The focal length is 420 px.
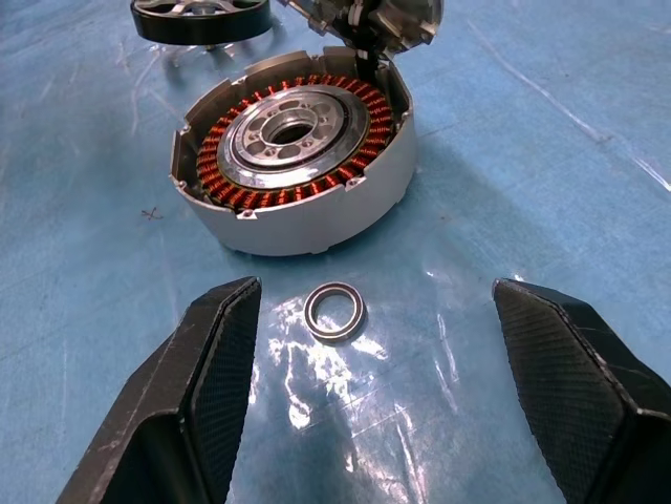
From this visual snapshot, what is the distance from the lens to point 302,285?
144 millimetres

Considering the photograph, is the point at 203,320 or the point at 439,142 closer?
the point at 203,320

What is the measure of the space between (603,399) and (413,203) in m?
0.102

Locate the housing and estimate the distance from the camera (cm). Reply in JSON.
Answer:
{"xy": [294, 158], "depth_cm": 14.4}

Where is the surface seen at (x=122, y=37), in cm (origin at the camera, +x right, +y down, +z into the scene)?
(-15.9, -16.6, 31.2)

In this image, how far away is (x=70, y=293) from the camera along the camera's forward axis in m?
0.166

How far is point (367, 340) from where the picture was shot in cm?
12.8

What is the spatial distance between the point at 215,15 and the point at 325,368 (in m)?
0.200

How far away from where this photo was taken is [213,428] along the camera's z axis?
2.67 inches

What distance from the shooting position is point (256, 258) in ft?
0.511

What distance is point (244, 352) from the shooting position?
0.297 feet

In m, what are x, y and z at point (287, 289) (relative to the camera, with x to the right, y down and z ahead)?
(-0.015, 0.012, 0.144)

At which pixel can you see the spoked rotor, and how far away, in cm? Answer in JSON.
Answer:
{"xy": [198, 18], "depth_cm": 21.9}

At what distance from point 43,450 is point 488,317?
14.3 centimetres

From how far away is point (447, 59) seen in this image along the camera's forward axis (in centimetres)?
20.4

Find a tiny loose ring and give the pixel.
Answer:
(336, 313)

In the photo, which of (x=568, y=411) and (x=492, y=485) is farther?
(x=492, y=485)

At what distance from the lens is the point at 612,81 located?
0.171 metres

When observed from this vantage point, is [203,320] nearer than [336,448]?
Yes

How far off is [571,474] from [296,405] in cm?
7.2
